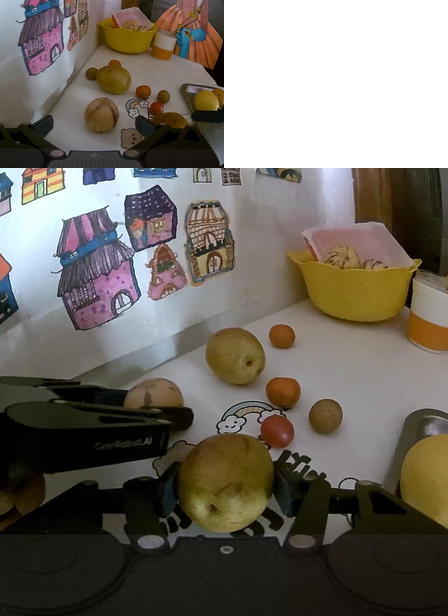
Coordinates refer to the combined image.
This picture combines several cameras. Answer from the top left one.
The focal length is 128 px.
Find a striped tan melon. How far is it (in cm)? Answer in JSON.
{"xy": [101, 117], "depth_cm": 15.4}
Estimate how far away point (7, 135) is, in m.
0.07
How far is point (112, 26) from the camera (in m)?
0.43
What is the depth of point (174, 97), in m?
0.25
